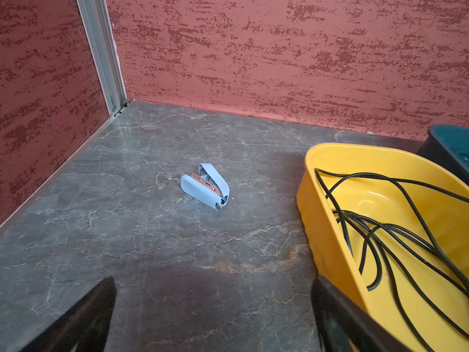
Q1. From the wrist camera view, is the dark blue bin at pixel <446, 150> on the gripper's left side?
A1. Nope

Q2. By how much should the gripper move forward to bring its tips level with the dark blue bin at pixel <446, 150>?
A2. About 16.8 centimetres

